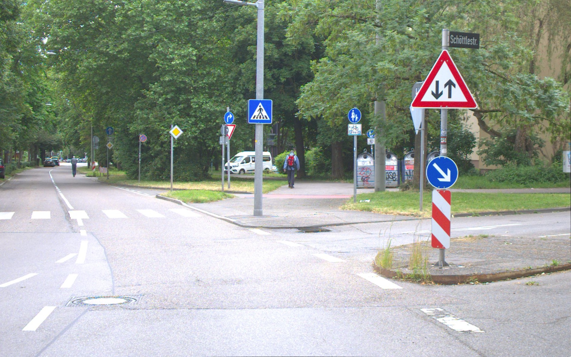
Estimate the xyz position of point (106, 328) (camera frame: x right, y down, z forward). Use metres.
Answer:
(-1.61, 1.39, 9.30)

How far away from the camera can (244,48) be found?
197 ft

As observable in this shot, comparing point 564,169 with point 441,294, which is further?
point 564,169

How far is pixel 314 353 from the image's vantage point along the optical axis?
820 cm

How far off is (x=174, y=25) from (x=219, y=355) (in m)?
52.5

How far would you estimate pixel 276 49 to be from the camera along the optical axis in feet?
187

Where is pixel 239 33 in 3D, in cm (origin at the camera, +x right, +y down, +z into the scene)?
(-264, -843, 6098)

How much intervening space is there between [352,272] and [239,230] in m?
8.70

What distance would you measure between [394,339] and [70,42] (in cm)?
5693

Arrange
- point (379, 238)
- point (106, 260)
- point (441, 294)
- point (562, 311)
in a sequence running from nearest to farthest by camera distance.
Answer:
point (562, 311) → point (441, 294) → point (106, 260) → point (379, 238)

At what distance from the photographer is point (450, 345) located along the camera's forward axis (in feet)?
28.0

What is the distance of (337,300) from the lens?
1114cm

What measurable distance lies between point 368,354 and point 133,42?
2103 inches

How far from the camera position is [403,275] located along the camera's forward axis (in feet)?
41.8

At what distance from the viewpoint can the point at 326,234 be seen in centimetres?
2143

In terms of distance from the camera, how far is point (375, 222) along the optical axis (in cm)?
2409

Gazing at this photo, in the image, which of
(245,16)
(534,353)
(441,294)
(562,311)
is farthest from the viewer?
(245,16)

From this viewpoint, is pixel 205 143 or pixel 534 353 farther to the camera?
pixel 205 143

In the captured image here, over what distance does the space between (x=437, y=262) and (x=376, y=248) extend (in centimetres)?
448

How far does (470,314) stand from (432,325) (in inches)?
29.1

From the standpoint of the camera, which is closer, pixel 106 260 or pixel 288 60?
pixel 106 260

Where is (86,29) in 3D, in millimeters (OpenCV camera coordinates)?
(-12350, -9100, 63959)

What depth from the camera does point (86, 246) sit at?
18.0 meters
